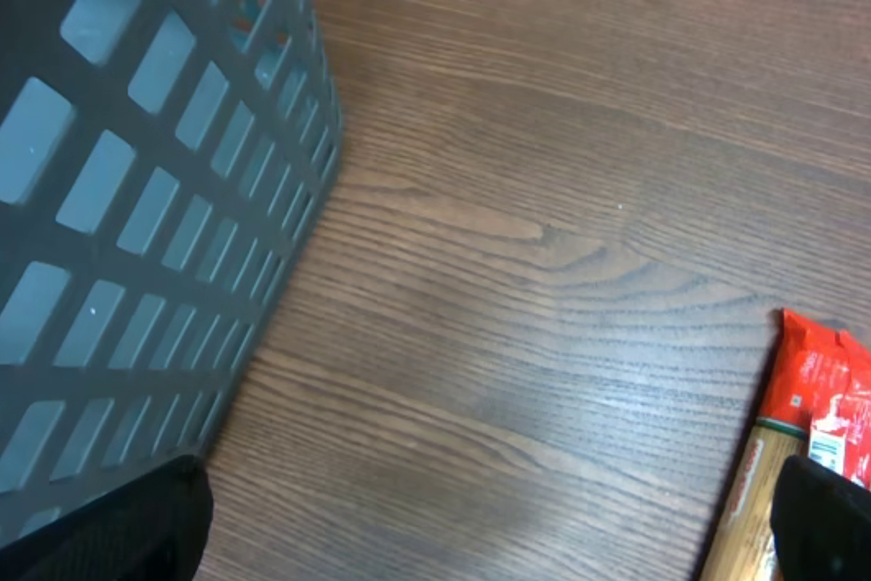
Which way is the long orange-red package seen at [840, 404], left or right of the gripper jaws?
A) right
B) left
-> A) right
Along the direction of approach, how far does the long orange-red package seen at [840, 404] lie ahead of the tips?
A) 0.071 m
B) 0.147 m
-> B) 0.147 m
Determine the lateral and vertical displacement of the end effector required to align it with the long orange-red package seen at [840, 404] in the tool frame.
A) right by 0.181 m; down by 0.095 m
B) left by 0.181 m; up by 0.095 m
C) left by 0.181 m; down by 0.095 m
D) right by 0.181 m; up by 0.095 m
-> A) right by 0.181 m; down by 0.095 m
